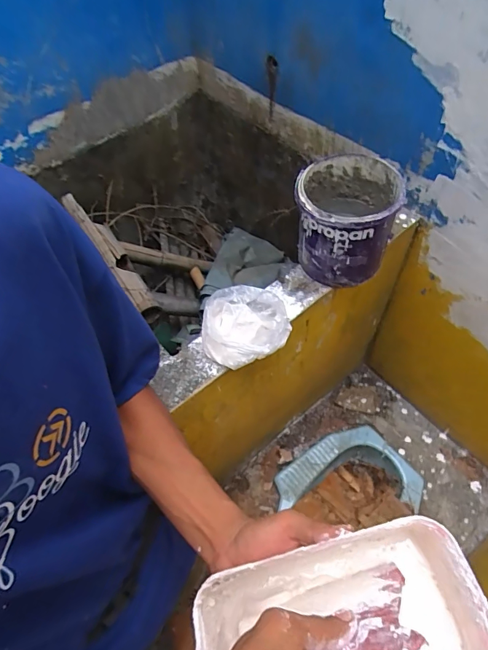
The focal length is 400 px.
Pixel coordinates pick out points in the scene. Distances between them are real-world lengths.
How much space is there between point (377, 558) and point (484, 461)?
116.5 centimetres

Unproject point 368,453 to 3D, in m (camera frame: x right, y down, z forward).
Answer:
(0.420, 0.434, 1.352)

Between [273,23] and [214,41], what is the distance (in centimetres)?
19.3

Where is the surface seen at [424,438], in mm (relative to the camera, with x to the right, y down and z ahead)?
(597, 376, 1328)

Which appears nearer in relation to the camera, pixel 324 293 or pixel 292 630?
pixel 292 630

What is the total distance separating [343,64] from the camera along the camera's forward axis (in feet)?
2.857

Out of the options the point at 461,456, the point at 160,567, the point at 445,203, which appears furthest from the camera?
the point at 461,456

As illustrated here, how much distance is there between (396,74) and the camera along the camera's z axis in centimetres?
74.9

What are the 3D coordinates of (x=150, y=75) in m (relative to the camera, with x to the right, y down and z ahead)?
(-0.264, -0.704, 1.130)

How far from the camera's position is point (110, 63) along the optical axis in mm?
1036

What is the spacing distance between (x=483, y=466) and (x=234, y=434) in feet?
2.756

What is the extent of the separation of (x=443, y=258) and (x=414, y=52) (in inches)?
16.77

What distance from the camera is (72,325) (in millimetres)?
271

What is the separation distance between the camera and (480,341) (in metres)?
0.990

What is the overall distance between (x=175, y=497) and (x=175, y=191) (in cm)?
125.6

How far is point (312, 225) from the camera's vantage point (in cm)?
71.5

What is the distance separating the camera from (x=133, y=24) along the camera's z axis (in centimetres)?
102.4

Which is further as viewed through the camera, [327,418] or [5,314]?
[327,418]

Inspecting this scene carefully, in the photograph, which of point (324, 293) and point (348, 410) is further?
point (348, 410)

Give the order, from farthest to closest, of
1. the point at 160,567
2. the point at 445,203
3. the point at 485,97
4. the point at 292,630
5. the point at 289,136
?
1. the point at 289,136
2. the point at 445,203
3. the point at 485,97
4. the point at 160,567
5. the point at 292,630

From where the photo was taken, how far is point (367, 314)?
1148 millimetres

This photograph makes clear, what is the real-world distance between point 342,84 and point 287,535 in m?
0.931

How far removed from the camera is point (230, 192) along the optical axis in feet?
5.013
